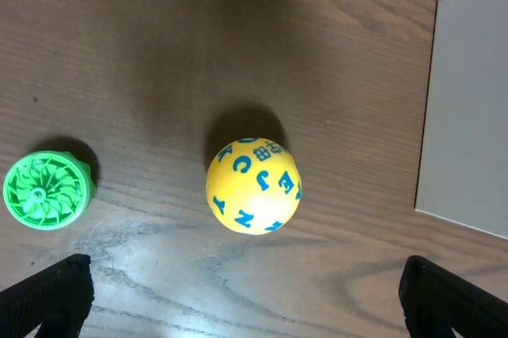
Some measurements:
the green ribbed round toy left-right relation to gripper	left
fingertips to the green ribbed round toy along approach axis	4.1in
distance, fingertips to the yellow ball	4.0in
